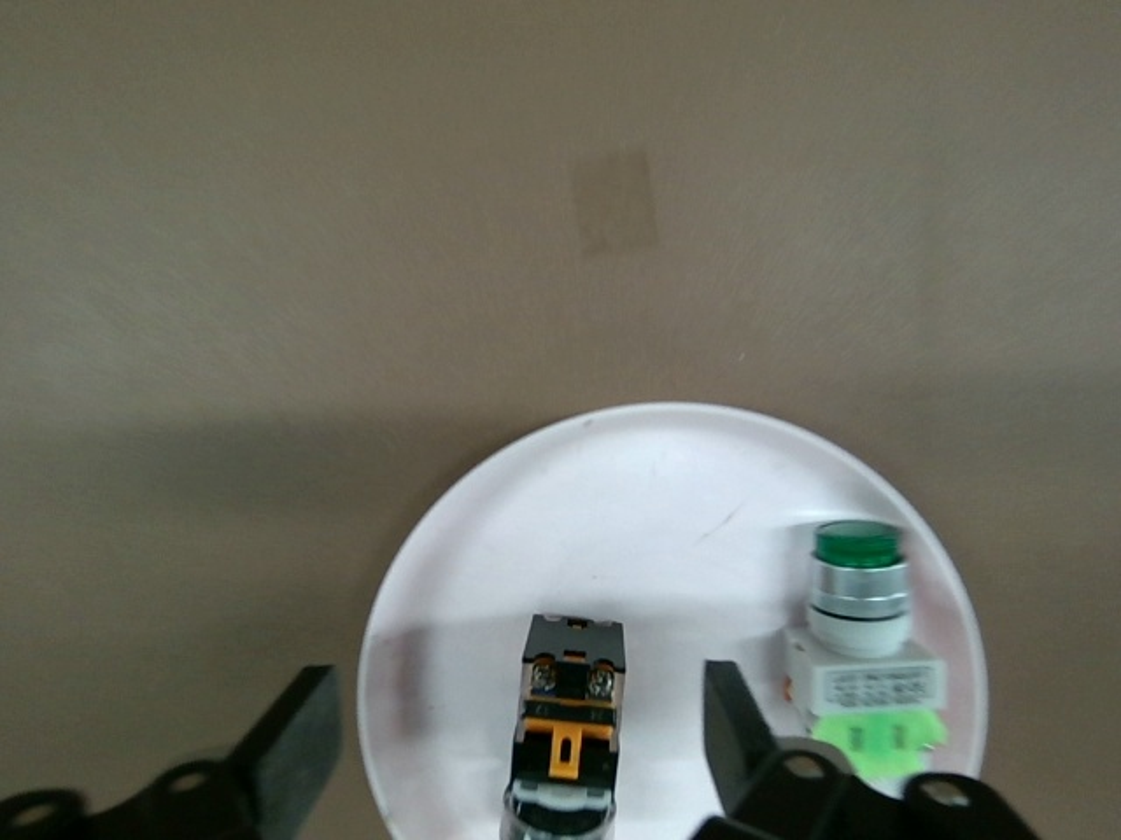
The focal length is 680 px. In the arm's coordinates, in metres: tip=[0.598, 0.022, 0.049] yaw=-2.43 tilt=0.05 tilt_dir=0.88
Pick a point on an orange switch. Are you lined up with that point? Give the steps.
Orange switch: at (568, 727)
Spot straight below the gripper: (537, 625)
Offset right in the image ≈ 0.011 m
Offset up in the image ≈ -0.020 m
Image right, in the arm's axes = (cos(yaw), sin(yaw)) = (cos(-2.43), sin(-2.43)) = (-0.757, -0.653)
Image up, in the arm's axes = (-sin(yaw), cos(yaw)) = (0.653, -0.757)
Move = offset right × image right + offset up × image up = 0.011 × (-0.757, -0.653) + (-0.020) × (0.653, -0.757) = (-0.021, 0.008) m
Target = tip + move = (0.598, 0.022) + (-0.021, 0.008) = (0.577, 0.030) m
Length of the move = √((-0.021)² + 0.008²) = 0.022 m
Lined up (within 0.02 m)? 0.022 ≥ 0.02, so no
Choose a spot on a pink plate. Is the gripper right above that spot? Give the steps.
Pink plate: at (578, 499)
Spot straight below the gripper: (537, 625)
Offset right in the image ≈ 0.013 m
Offset up in the image ≈ 0.035 m
Image right, in the arm's axes = (cos(yaw), sin(yaw)) = (cos(-2.43), sin(-2.43)) = (-0.757, -0.653)
Image up, in the arm's axes = (-sin(yaw), cos(yaw)) = (0.653, -0.757)
Move = offset right × image right + offset up × image up = 0.013 × (-0.757, -0.653) + 0.035 × (0.653, -0.757) = (0.013, -0.035) m
Target = tip + move = (0.598, 0.022) + (0.013, -0.035) = (0.611, -0.013) m
Length of the move = √(0.013² + (-0.035)²) = 0.037 m
Lined up (within 0.02 m)? 0.037 ≥ 0.02, so no
